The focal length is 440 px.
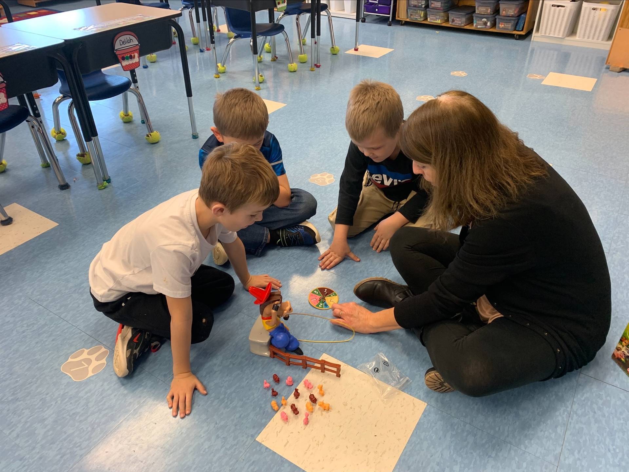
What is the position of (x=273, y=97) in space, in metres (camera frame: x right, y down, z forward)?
(-0.26, -0.87, 2.79)

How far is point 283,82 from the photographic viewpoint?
3.05m

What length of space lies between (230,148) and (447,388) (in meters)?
0.73

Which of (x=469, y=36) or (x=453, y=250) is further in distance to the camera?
(x=469, y=36)

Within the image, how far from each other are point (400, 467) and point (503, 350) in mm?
322

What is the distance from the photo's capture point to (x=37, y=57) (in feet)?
5.19

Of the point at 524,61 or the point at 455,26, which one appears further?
the point at 455,26

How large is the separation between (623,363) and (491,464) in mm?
468

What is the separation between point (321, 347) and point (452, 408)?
35cm

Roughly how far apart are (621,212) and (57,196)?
222cm

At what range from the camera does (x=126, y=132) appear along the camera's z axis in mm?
2357

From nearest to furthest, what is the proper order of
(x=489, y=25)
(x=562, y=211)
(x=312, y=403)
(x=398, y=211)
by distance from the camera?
1. (x=562, y=211)
2. (x=312, y=403)
3. (x=398, y=211)
4. (x=489, y=25)

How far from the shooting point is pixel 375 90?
122 cm

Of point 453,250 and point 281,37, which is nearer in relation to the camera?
point 453,250

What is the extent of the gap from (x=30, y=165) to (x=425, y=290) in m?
1.88

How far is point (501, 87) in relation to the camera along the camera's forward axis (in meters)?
2.86

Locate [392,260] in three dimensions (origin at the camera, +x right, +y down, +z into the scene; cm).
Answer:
(23, 7, 129)

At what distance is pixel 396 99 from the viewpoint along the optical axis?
1229mm

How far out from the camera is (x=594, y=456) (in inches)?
36.4

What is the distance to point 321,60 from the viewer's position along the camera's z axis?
11.4ft

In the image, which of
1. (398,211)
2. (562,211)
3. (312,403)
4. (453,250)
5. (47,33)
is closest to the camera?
(562,211)

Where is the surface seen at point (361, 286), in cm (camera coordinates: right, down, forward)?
(13, 15, 128)

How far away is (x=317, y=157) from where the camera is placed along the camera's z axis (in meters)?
2.09
